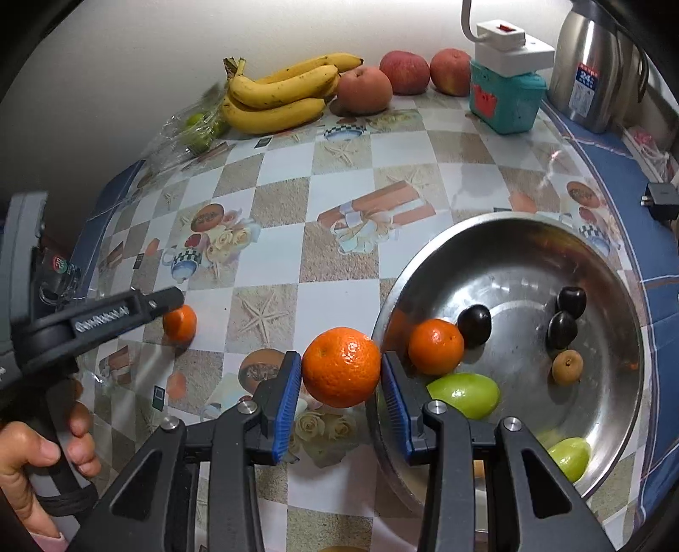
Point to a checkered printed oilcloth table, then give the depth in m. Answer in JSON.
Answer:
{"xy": [340, 272], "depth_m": 0.210}

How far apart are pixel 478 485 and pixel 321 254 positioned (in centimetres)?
22.2

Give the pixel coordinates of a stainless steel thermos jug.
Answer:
(594,64)

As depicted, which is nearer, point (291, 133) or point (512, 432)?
point (512, 432)

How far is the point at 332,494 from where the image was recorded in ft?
0.483

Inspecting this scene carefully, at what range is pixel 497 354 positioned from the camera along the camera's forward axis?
0.158m

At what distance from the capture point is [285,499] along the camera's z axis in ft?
0.496

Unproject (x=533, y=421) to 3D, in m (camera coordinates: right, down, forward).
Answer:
(0.142, 0.094, 0.132)

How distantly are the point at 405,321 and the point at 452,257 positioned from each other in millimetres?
57

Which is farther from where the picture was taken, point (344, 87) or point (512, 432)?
point (344, 87)

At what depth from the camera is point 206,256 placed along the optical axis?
0.830 feet

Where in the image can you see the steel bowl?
(608, 274)

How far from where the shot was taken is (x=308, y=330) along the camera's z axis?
0.199 m

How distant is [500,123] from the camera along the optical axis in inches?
8.49

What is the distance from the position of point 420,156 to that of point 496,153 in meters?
0.091

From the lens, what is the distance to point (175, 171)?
1.152 ft

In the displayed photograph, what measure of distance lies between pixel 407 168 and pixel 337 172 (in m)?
0.072

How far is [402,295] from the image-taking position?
0.159 metres

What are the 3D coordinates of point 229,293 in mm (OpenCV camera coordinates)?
(-101, 1, 229)

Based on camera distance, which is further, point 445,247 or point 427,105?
point 427,105
